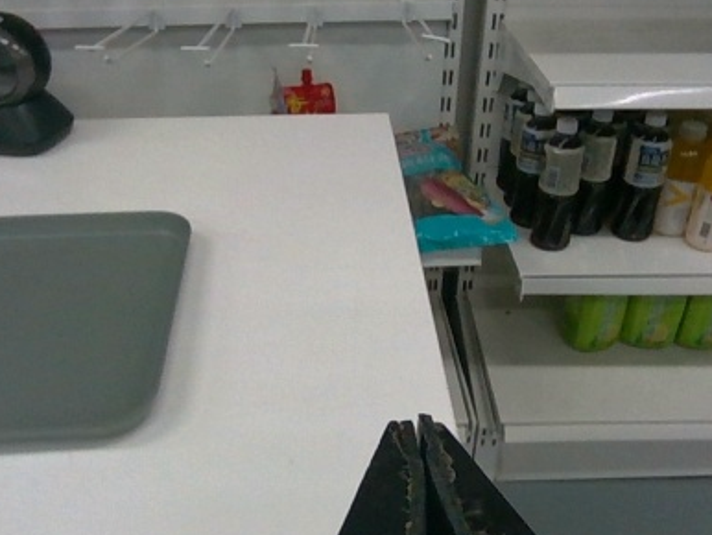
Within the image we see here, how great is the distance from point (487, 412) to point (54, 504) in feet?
3.074

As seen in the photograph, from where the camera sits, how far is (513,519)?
0.080 metres

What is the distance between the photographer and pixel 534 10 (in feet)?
4.025

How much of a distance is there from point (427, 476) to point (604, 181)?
3.724ft

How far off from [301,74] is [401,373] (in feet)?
2.796

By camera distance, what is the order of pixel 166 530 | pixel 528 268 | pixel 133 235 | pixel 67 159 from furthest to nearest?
pixel 528 268
pixel 67 159
pixel 133 235
pixel 166 530

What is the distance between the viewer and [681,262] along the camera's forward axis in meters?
1.149

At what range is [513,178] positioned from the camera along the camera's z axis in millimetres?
1235

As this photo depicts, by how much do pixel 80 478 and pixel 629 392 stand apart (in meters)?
1.067

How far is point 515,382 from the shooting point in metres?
1.281

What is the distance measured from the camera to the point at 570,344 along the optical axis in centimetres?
135.4

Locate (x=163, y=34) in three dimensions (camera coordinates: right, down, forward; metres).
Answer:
(-0.317, -0.385, 1.217)

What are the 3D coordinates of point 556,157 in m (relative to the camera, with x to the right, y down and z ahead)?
(0.294, -0.161, 1.093)

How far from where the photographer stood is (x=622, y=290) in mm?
1139

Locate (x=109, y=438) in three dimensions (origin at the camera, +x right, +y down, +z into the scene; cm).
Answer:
(-14.4, 10.0, 42.9)

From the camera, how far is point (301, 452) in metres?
0.423

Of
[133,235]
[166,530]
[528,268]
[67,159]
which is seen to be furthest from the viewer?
[528,268]

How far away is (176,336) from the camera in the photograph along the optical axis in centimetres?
50.7

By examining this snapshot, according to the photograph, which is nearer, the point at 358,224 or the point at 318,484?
the point at 318,484

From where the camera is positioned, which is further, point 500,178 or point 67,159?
point 500,178

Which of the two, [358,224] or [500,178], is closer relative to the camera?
[358,224]

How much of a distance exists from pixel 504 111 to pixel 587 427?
55.5 cm

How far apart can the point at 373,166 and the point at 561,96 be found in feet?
1.166
